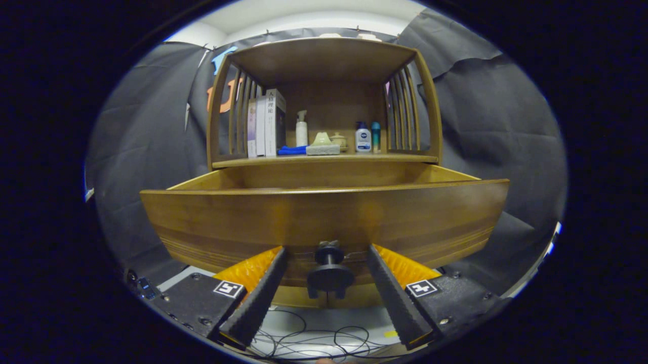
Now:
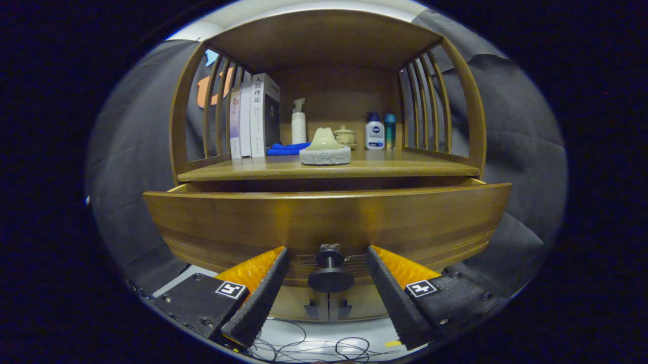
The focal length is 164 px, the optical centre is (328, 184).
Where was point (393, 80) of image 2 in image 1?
[379, 93]
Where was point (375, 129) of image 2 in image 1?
[363, 135]
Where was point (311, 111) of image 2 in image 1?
[311, 121]
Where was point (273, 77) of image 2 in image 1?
[281, 91]
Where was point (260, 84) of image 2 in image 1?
[272, 98]
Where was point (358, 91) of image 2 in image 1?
[350, 104]
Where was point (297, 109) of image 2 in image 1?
[300, 119]
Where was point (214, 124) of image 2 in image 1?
[236, 128]
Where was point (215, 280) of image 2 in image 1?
on the gripper
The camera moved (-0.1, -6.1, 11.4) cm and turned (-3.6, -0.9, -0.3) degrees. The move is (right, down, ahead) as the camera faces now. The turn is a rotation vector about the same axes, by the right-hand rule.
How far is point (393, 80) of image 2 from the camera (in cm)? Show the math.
In image 1: (379, 93)
Lens distortion: too large to triangulate
Depth ≈ 43.6 cm
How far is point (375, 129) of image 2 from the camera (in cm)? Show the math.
In image 1: (363, 135)
Lens distortion: too large to triangulate
Depth ≈ 46.7 cm
